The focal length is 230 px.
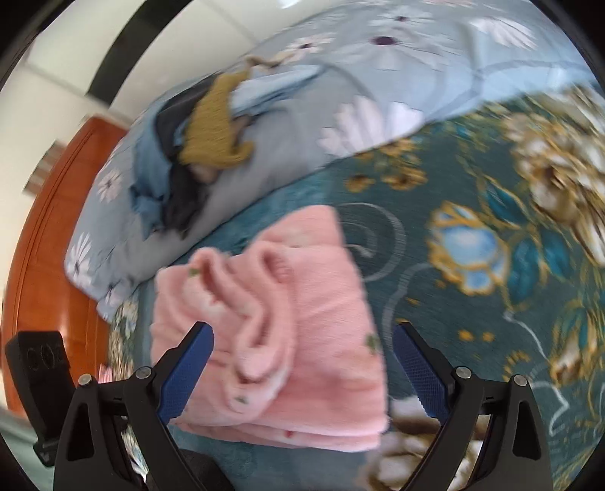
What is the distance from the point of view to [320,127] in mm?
248

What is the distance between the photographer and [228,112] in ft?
0.947

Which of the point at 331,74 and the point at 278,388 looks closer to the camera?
the point at 278,388

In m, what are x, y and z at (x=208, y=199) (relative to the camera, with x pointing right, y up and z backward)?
(-0.151, 0.098, -0.345)

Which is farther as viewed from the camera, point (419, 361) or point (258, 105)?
point (258, 105)

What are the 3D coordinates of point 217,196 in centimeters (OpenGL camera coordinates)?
(-13.2, 9.7, -33.4)

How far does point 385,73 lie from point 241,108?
22.9 cm

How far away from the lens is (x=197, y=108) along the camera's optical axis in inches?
11.75

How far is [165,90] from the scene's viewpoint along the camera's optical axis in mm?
1017

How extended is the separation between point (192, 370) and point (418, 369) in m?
0.095

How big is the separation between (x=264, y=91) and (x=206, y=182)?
0.576 feet

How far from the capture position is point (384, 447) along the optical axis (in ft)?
0.451

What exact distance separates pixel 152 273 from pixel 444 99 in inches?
24.73

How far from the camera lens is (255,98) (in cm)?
30.0

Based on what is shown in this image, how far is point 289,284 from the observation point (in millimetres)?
183

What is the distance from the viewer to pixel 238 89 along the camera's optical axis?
0.311 metres

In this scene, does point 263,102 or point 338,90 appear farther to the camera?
point 263,102

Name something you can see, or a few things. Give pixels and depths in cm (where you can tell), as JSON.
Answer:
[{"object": "orange wooden panel", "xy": [49, 234]}, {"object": "pink garment", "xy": [303, 321], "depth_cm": 17.4}, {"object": "flowered quilt", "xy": [359, 94], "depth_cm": 21.4}]
